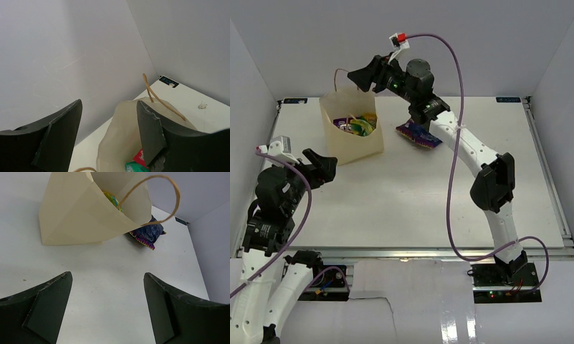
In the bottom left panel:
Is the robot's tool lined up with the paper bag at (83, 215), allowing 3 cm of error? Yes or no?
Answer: no
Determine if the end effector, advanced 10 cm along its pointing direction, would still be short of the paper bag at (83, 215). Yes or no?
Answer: yes
